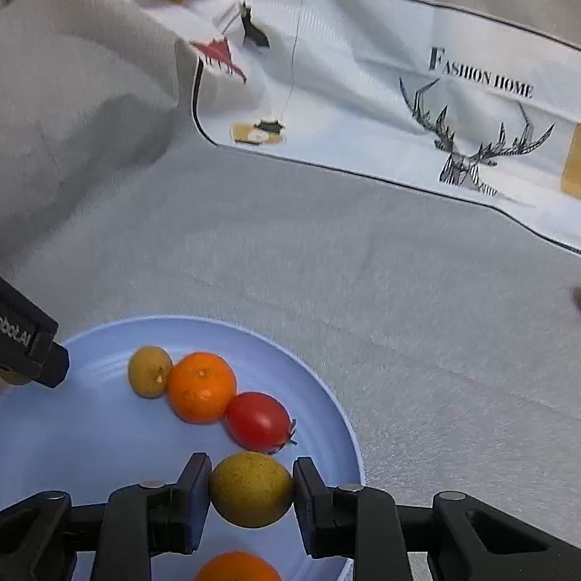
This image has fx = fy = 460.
Query: With only the camera's flash lighting them and equally reflective surfaces, which should I tell someone will look brighter, the small yellow-brown fruit at <148, 371> or the yellow-green fruit at <251, 498>?
A. the small yellow-brown fruit B. the yellow-green fruit
Result: B
Query: Which direction, left or right, would you tug the blue plate at <24, 438> to get it farther from the middle of the image?
A. left B. right
Result: A
Query: From the camera's own point of view, is the blue plate at <24, 438> toward its right or left?
A. left B. right
Result: A
